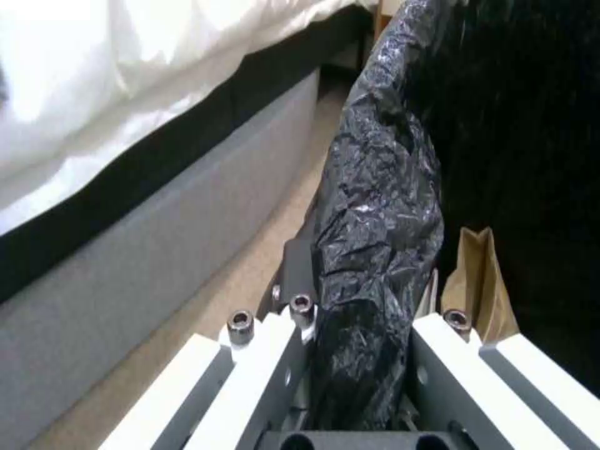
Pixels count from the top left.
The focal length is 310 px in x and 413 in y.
### How far off is the surface at (x=254, y=209) from whoever took this picture?
a: 0.266 m
b: 0.687 m
c: 0.428 m
d: 0.166 m
b

### Compute the norm of the vector from the surface at (x=98, y=384) to the surface at (x=138, y=169).
a: 0.263 m
b: 0.171 m
a

### What's the camera depth reading for the surface at (x=137, y=289)?
a: 0.335 m
b: 0.470 m
b

